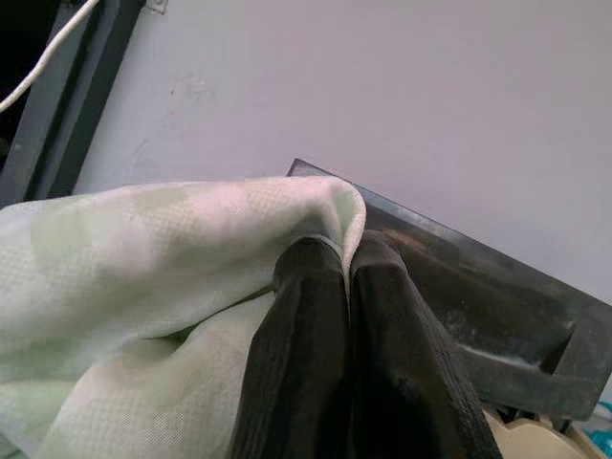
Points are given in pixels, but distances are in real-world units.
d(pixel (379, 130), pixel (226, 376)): 55.2 cm
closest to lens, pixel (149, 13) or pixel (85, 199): Pixel (85, 199)
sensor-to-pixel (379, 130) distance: 58.8 cm
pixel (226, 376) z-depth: 8.0 cm
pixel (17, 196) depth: 59.3 cm
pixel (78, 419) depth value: 7.0 cm
